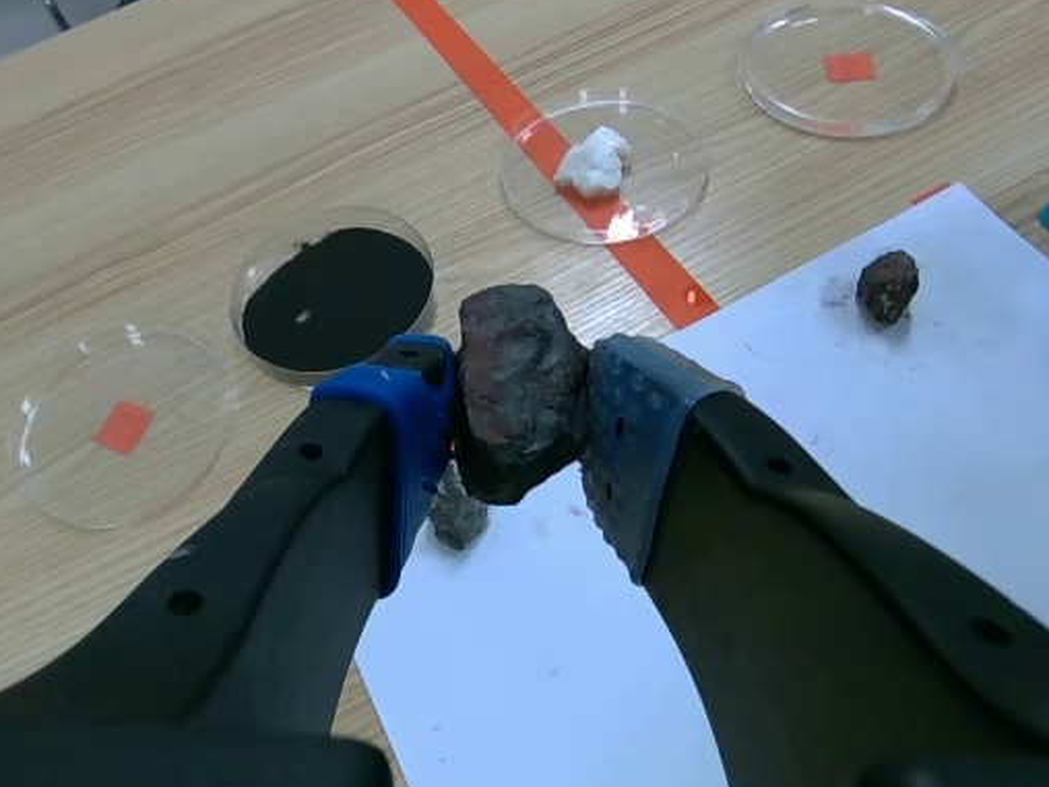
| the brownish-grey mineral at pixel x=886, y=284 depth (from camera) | 29 cm |
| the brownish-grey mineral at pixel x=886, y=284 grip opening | 2 cm |
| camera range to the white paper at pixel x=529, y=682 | 25 cm |
